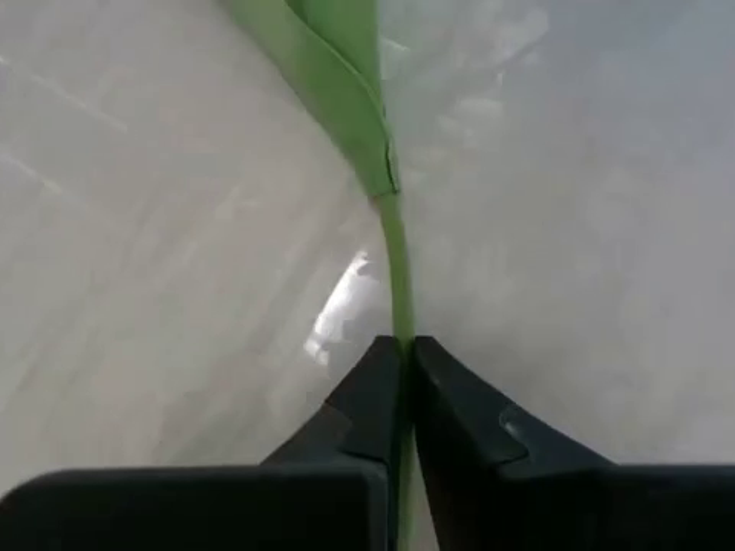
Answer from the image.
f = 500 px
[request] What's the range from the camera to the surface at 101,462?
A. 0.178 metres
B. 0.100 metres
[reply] B
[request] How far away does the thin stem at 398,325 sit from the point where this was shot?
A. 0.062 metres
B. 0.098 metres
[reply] B
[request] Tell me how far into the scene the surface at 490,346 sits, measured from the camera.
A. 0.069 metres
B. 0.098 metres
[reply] B
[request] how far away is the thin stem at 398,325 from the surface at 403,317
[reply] 0.002 metres
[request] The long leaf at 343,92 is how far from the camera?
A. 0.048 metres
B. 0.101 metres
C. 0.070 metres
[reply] B
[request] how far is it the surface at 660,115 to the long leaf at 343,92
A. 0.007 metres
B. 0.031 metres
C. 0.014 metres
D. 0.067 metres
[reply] D
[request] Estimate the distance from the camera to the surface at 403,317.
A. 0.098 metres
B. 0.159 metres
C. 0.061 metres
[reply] A
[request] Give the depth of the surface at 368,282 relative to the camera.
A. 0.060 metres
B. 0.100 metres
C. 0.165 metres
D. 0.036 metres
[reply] B
